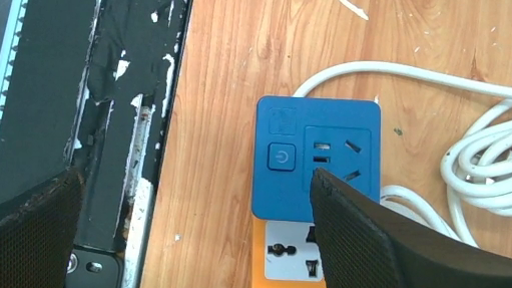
Operator: How far must I push the gripper forward so the fingertips line up with the blue socket @ column 313, row 157?
Robot: 0.037 metres
Operator: For alignment with the blue socket @ column 313, row 157, would you move the gripper left or right?
Robot: right
